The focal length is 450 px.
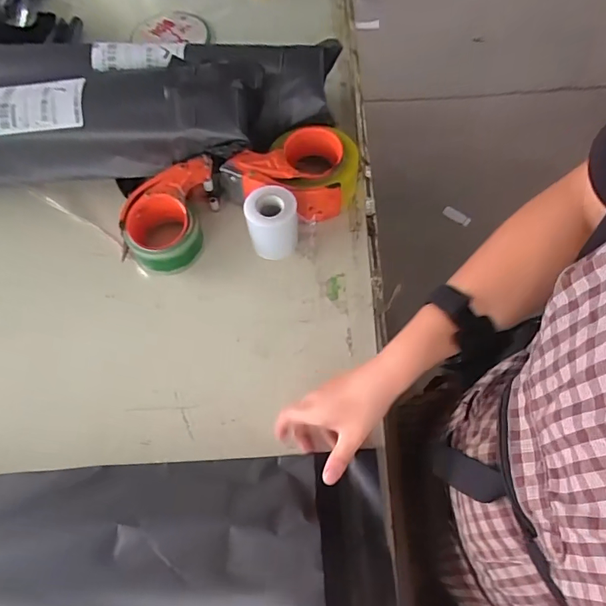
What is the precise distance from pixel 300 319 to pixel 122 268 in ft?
0.840

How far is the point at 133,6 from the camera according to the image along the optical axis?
3.294 ft

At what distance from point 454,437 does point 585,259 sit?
0.773 ft

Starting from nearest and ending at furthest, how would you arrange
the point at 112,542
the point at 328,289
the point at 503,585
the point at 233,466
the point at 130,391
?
the point at 503,585
the point at 112,542
the point at 233,466
the point at 130,391
the point at 328,289

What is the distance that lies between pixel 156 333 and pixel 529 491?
1.471 feet

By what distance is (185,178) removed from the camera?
621mm

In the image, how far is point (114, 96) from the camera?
648mm

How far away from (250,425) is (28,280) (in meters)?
0.361

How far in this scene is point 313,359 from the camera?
53.7 cm

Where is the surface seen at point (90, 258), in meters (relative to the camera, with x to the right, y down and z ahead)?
(-0.291, -0.053, 0.631)

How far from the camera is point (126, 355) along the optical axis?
54.7cm

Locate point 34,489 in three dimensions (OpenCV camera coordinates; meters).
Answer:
(-0.288, 0.202, 0.450)

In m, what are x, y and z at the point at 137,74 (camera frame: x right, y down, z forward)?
(-0.222, -0.294, 0.663)

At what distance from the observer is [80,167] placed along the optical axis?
2.169ft

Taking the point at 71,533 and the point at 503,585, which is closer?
the point at 503,585

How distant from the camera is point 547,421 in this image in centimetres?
26.7

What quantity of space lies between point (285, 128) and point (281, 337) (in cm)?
33.3

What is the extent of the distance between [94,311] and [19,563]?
0.989 feet

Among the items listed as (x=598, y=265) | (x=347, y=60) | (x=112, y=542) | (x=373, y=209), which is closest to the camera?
(x=598, y=265)

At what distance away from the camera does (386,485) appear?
465 mm

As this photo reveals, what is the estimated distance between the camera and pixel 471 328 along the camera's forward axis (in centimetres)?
40.5

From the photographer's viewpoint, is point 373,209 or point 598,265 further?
point 373,209

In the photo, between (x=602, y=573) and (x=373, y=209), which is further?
(x=373, y=209)
